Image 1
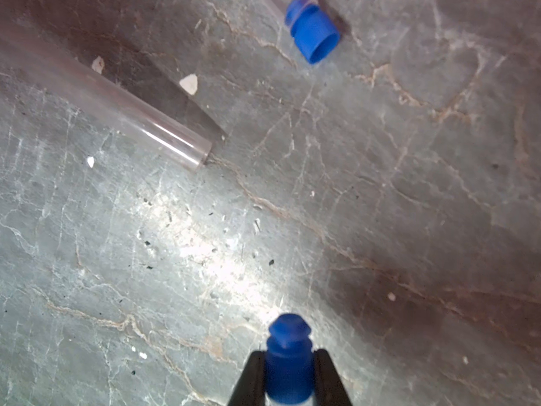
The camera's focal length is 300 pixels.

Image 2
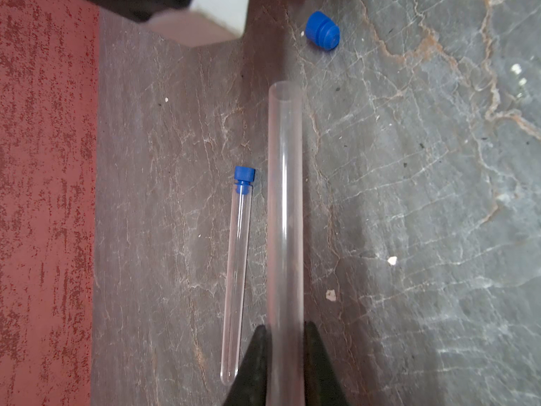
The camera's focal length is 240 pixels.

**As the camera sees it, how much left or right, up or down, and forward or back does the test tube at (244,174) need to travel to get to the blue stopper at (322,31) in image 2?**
5.5 centimetres to the right / 7.8 centimetres up / 4.0 centimetres back

